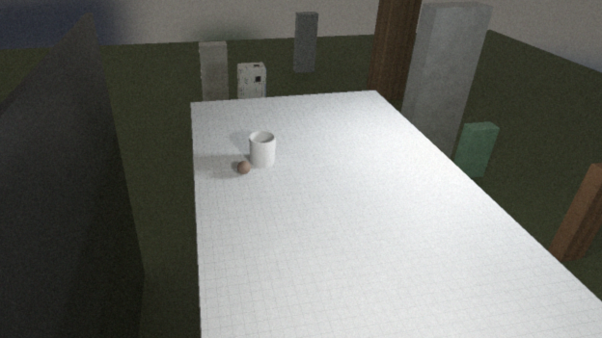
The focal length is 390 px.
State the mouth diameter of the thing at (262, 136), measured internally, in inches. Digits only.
3
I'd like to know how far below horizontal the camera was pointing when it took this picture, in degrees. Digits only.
35
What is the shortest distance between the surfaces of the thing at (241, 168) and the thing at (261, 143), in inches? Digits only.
1
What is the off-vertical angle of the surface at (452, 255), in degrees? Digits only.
90
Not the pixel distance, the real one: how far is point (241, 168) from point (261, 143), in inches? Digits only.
4
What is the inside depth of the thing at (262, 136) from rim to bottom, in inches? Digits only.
3
